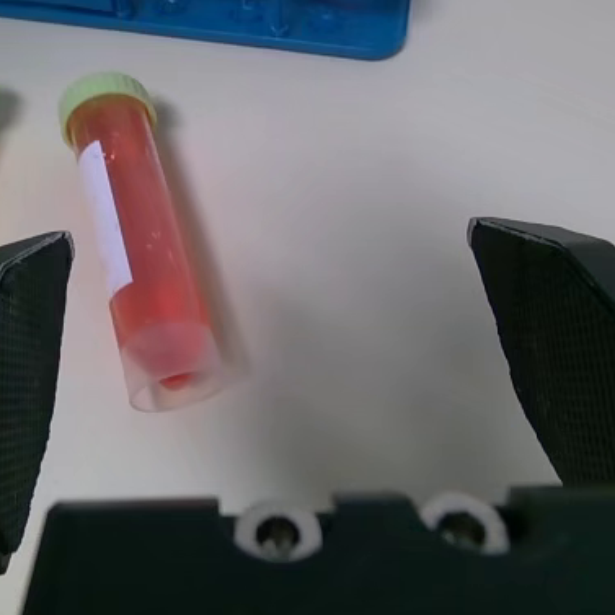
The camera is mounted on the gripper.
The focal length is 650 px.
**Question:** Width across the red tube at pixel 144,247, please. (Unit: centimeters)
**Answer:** 2.7 centimeters

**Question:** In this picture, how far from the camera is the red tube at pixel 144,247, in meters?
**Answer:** 0.202 meters

